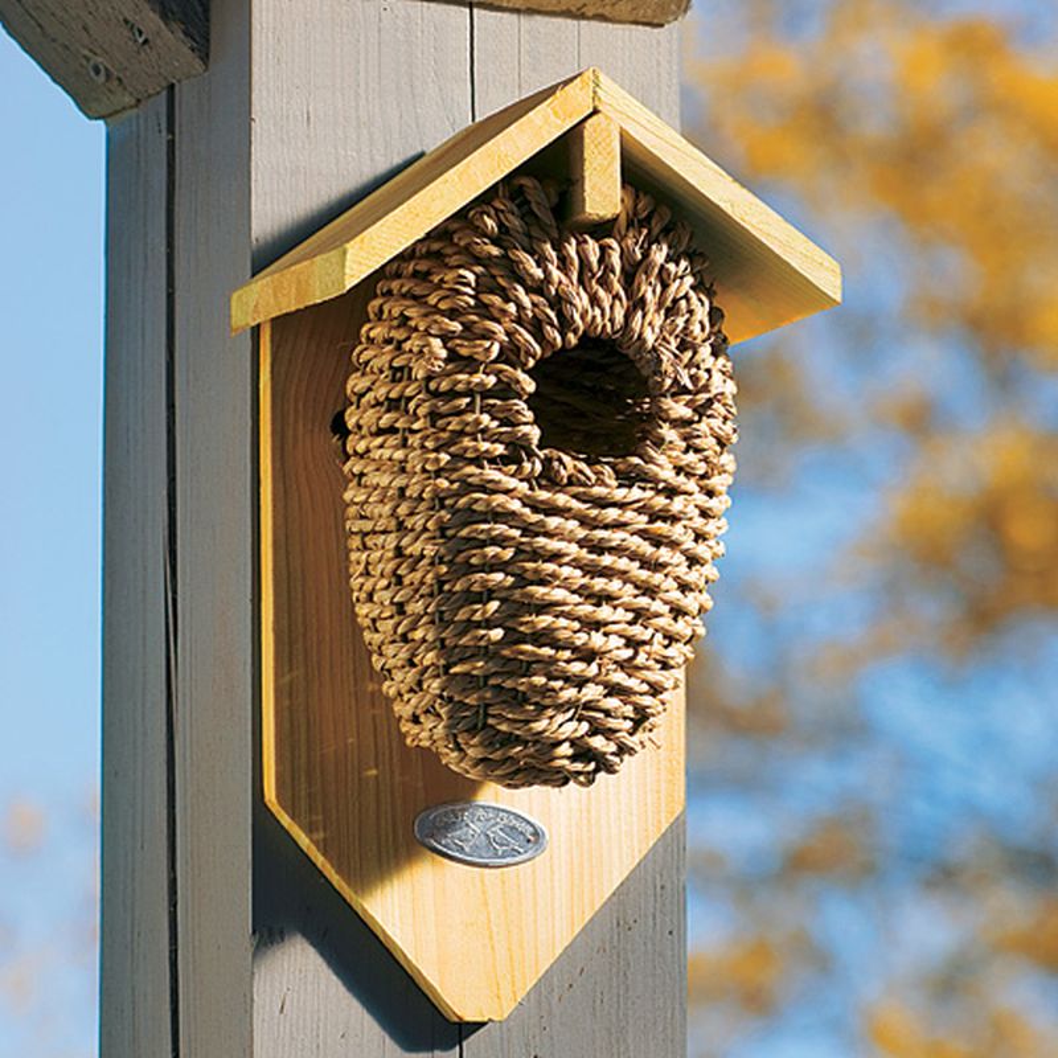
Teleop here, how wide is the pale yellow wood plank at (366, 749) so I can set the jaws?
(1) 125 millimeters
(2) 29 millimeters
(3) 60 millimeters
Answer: 1
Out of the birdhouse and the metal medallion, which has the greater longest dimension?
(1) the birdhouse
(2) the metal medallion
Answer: 1
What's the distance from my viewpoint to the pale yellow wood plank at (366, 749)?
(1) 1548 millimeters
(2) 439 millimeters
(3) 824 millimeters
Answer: 3
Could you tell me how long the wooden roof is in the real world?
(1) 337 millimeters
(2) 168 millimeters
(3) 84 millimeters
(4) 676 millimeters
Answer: 2
